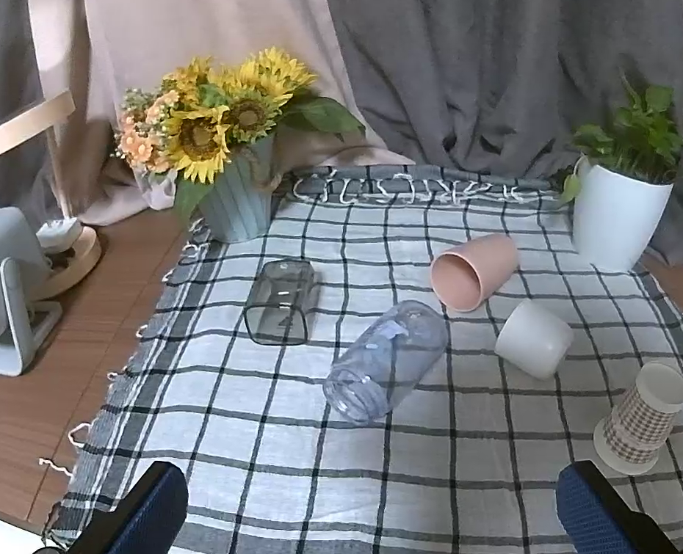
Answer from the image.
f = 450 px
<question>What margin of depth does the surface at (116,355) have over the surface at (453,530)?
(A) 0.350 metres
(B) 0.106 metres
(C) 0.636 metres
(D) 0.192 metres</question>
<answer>(D) 0.192 metres</answer>
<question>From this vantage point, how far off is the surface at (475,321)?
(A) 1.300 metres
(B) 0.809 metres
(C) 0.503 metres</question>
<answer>(C) 0.503 metres</answer>
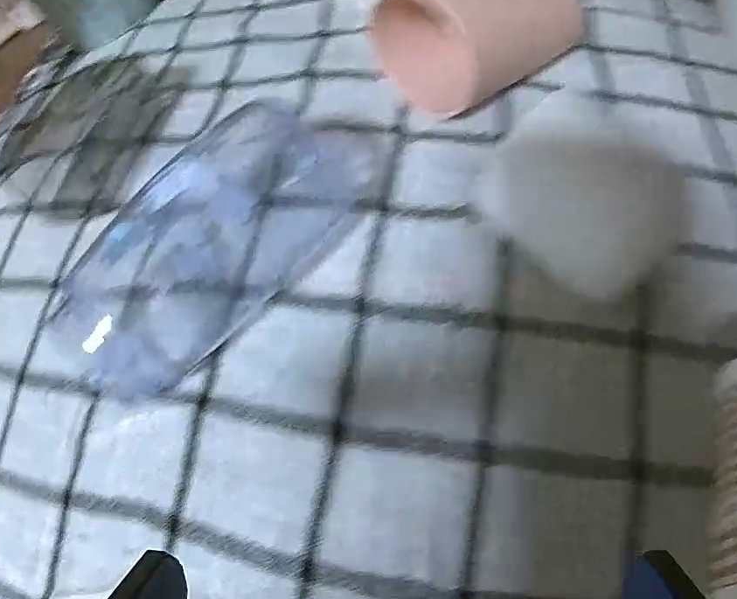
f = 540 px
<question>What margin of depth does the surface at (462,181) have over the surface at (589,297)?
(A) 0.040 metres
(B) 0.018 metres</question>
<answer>(A) 0.040 metres</answer>
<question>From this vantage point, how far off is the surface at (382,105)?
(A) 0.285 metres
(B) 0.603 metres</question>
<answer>(A) 0.285 metres</answer>
